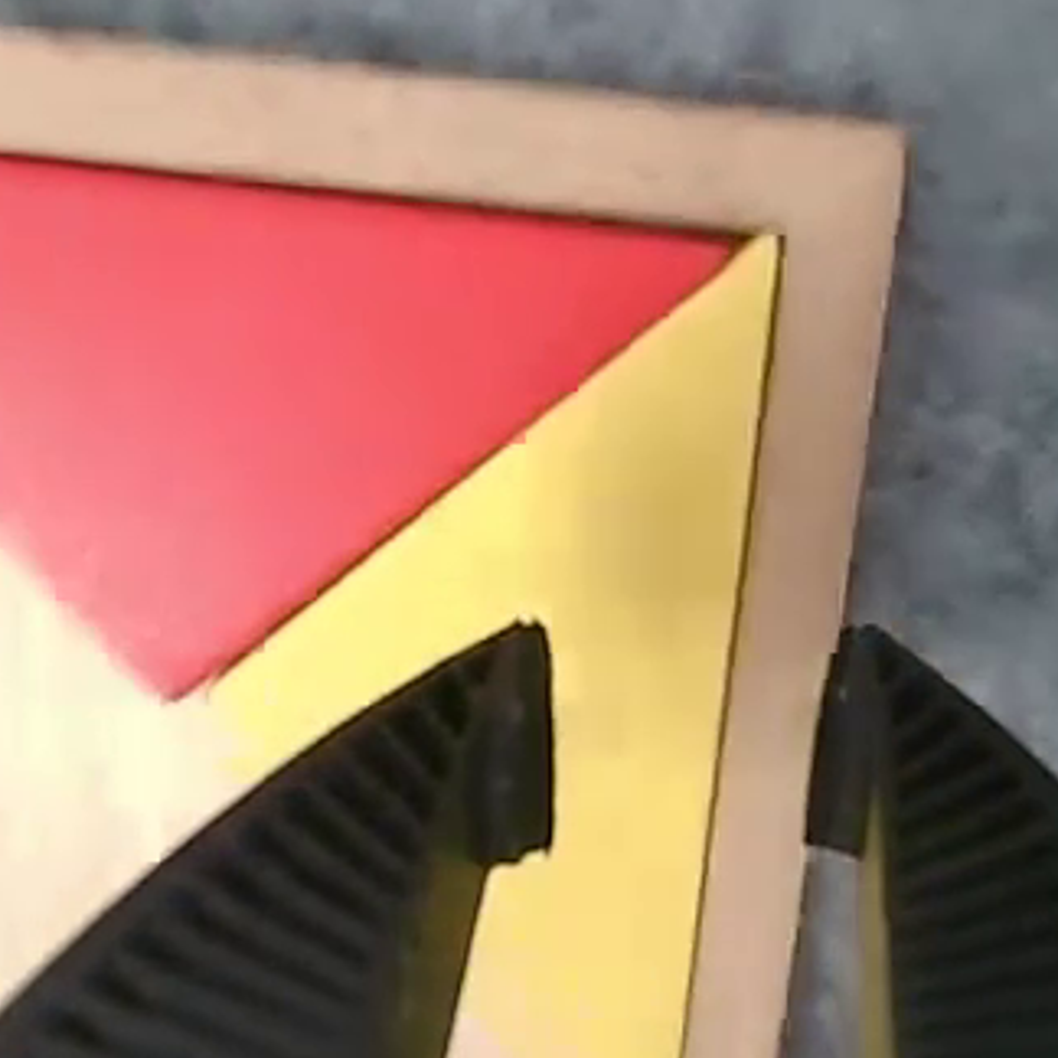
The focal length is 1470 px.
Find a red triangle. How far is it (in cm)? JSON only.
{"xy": [210, 364], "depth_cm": 13.0}
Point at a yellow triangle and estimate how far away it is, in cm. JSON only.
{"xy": [631, 579], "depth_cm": 13.6}
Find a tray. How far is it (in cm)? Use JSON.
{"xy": [824, 475], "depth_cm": 13.4}
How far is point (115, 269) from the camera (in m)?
0.128
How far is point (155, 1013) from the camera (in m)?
0.083
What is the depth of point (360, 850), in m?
0.097
